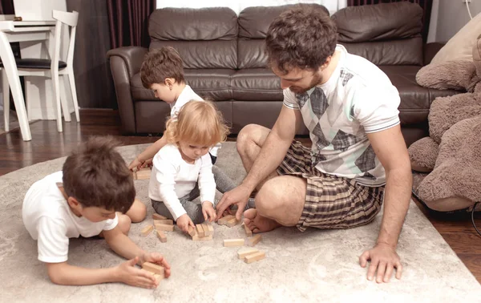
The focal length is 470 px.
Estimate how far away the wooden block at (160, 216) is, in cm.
218.3
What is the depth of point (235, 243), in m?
1.946
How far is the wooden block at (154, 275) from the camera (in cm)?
163.4
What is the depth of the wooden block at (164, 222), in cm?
212.3
